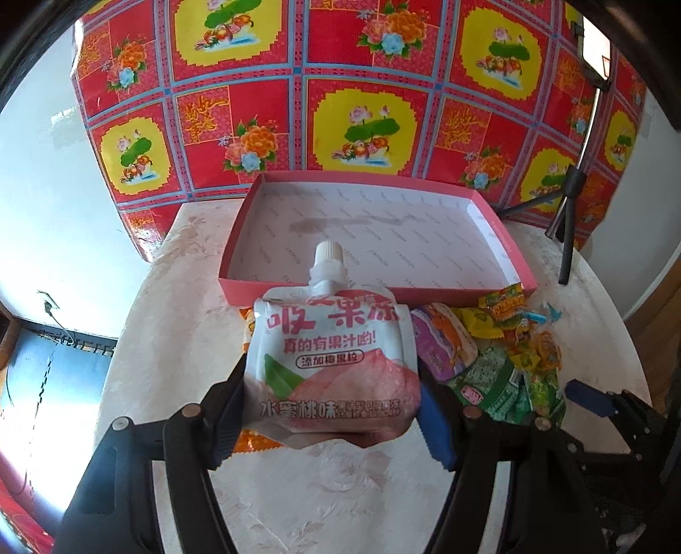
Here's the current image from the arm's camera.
(1) so where's the pink packet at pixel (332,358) relative to the camera? x, y, z please, in centimetres, axes x right, y down, z forward.
Solution: (0.1, 2.7, 10.1)
